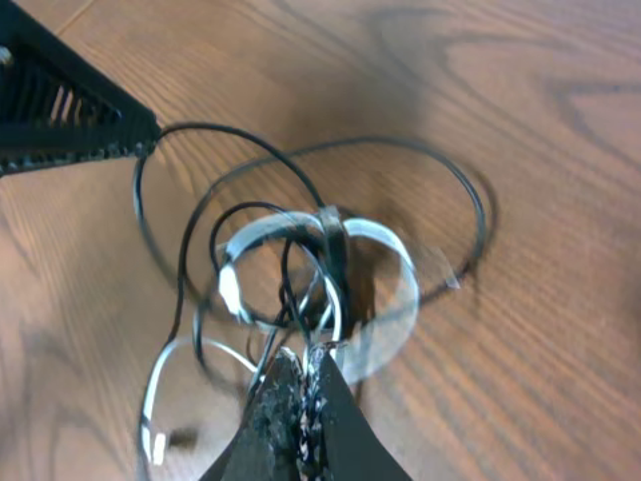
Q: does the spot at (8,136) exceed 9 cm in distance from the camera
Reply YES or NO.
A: YES
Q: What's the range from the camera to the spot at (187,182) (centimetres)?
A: 42.8 cm
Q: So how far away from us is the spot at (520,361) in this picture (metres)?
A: 0.262 m
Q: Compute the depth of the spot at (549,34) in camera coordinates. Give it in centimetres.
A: 35.4 cm
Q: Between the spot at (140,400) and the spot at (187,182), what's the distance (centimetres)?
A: 20.7 cm
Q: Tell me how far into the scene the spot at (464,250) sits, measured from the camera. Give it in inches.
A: 11.9 in
